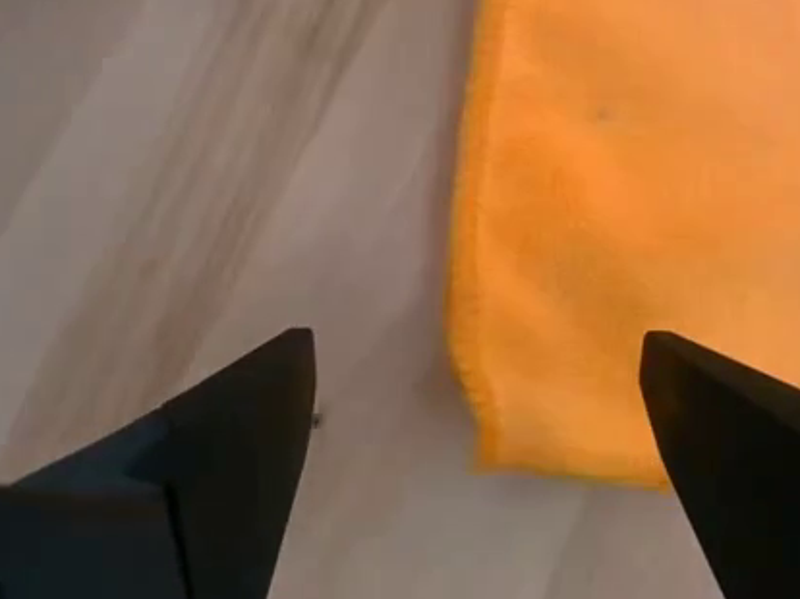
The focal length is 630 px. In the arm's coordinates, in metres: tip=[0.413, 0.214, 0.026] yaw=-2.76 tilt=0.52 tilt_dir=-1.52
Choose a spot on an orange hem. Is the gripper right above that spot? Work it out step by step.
Orange hem: at (468, 306)
Going straight down, the gripper lands at: (432, 370)
Gap right in the image ≈ 0.007 m
Gap up in the image ≈ 0.014 m
Image right, in the arm's axes = (cos(yaw), sin(yaw)) = (cos(-2.76), sin(-2.76)) = (-0.928, -0.372)
Image up, in the arm's axes = (-sin(yaw), cos(yaw)) = (0.372, -0.928)
Move = gap right · image right + gap up · image up = 0.007 · (-0.928, -0.372) + 0.014 · (0.372, -0.928) = (-0.001, -0.016) m
Goal = tip + move = (0.413, 0.214) + (-0.001, -0.016) = (0.412, 0.198) m
Distance to move = √((-0.001)² + (-0.016)²) = 0.016 m
Lined up (within 0.02 m)? 0.016 < 0.02, so yes
